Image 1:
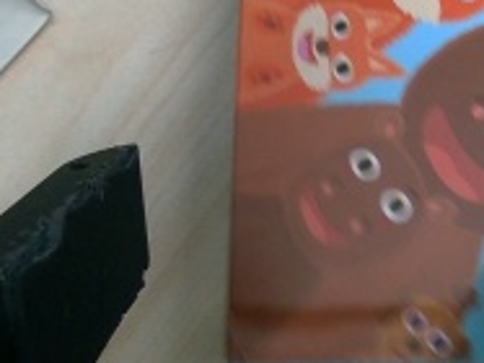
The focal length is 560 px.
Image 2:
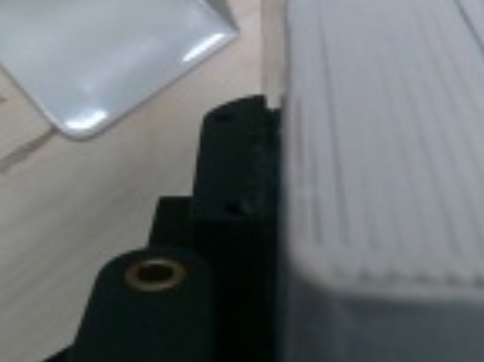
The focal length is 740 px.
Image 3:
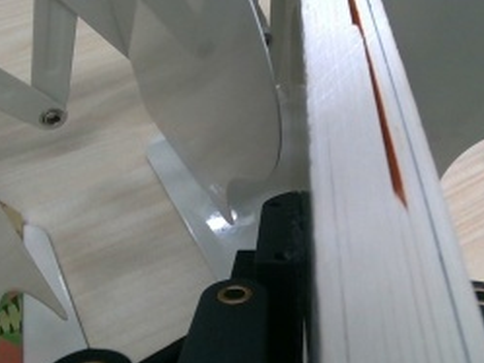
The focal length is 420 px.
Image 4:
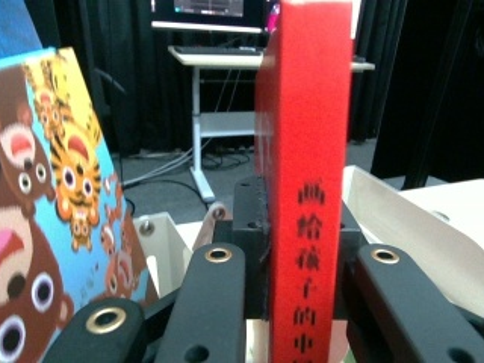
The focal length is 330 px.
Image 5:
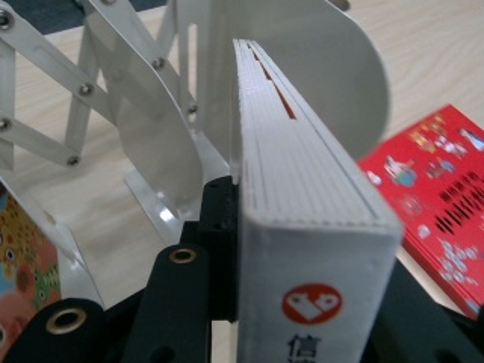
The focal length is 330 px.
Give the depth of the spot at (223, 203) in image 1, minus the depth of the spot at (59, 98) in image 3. -0.037 m
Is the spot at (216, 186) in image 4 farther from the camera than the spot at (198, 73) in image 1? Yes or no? Yes
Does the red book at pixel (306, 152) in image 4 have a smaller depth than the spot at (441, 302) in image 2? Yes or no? No
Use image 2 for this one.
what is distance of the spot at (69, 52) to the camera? 0.287 m
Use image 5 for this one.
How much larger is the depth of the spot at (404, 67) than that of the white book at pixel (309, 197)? 0.368 m
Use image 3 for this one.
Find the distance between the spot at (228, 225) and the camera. 0.201 m
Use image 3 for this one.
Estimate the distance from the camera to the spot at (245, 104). 0.097 m
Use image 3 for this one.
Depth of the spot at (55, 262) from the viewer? 0.194 m
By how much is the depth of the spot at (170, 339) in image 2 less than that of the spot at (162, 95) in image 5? 0.069 m
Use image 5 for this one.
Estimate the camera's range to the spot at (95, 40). 0.166 m
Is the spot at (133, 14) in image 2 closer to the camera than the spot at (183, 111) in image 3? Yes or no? No
